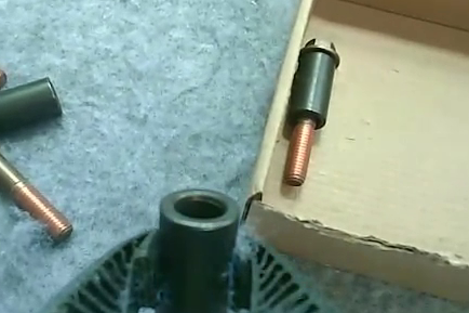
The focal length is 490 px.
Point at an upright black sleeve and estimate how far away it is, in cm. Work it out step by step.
Location: (196, 265)
Edge pixels: (152, 265), (229, 275)
Size in the image = sqrt((229 - 152)**2 + (275 - 265)**2) = 78 px
Real size ~ 1.9 cm
Depth = focal length * real size / size in the image = 490 * 1.9 / 78 = 11.9 cm
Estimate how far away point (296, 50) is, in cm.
19.2
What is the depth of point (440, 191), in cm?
22.5
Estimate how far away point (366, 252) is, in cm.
17.4
